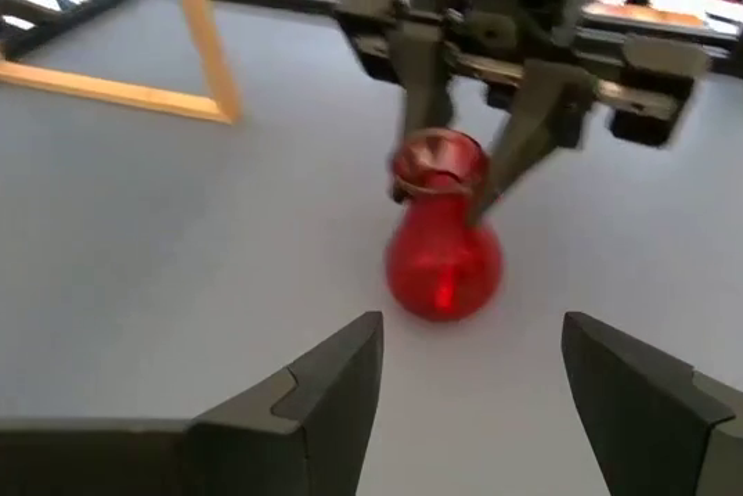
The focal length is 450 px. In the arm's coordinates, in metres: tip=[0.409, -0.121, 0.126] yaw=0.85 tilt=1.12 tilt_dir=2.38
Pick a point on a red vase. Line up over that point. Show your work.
Red vase: pixel (443, 252)
Spot straight below the gripper: (432, 494)
Offset right in the picture ≈ 0.000 m
Offset up in the picture ≈ 0.080 m
Picture right, in the arm's axes = (cos(yaw), sin(yaw)) = (cos(0.85), sin(0.85)) = (0.660, 0.751)
Picture up, in the arm's axes = (-sin(yaw), cos(yaw)) = (-0.751, 0.660)
Move = offset right * picture right + offset up * picture up = 0.000 * (0.660, 0.751) + 0.080 * (-0.751, 0.660) = (-0.060, 0.053) m
Goal = tip + move = (0.409, -0.121) + (-0.060, 0.053) = (0.349, -0.068) m
Distance to move = sqrt((-0.060)^2 + 0.053^2) = 0.080 m
Lined up before the move (within 0.02 m)? 0.080 >= 0.02, so no
